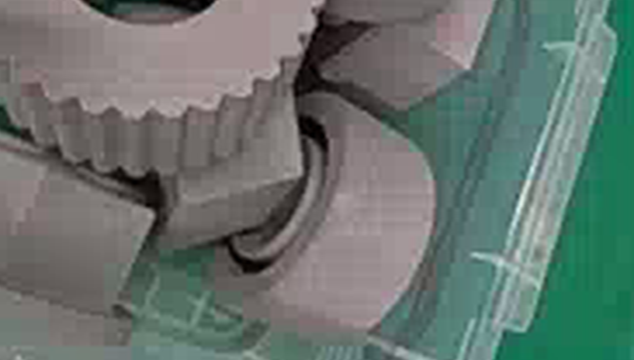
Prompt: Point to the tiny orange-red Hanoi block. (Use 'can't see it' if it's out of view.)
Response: can't see it

